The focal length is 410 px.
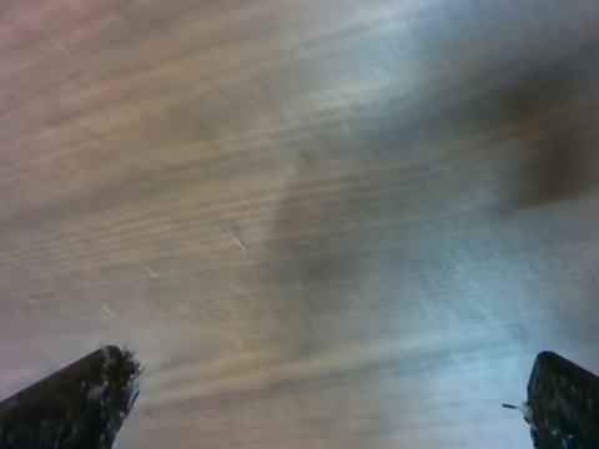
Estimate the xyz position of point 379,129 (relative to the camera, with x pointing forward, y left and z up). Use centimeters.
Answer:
(12.7, -2.6, 3.0)

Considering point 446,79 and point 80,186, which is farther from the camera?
point 80,186

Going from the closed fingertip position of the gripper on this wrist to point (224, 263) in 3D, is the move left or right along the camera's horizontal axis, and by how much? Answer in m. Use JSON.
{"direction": "left", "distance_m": 0.040}

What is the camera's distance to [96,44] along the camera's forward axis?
152mm

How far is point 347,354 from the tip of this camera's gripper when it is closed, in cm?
7.9

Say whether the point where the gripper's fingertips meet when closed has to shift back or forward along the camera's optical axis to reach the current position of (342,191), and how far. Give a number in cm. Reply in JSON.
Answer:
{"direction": "forward", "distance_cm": 4.6}

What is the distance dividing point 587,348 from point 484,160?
0.077 m

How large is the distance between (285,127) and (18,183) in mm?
138

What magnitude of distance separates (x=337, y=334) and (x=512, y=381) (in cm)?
7.0

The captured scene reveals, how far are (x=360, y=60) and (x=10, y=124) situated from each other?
155 mm

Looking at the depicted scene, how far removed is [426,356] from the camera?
0.156 meters

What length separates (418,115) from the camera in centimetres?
12.1

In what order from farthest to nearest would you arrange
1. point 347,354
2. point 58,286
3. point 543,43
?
point 58,286, point 347,354, point 543,43

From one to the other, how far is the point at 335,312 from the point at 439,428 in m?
0.070

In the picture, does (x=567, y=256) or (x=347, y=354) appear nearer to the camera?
(x=567, y=256)

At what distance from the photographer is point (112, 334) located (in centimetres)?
22.0

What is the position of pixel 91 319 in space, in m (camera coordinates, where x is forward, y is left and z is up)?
(0.221, 0.108, -0.050)

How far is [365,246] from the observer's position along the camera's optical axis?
0.146m

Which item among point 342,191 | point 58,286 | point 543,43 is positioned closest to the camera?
point 543,43

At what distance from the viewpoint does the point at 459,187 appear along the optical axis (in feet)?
0.411

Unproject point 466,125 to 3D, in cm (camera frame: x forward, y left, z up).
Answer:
(11.8, -5.0, 3.0)

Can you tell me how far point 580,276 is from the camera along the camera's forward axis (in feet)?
0.402

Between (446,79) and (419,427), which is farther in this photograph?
(419,427)

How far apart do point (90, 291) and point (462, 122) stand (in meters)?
0.190

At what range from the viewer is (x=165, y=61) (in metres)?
0.145

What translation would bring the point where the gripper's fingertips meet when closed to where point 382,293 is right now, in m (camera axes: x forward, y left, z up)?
(0.057, -0.023, 0.008)

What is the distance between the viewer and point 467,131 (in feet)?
0.387
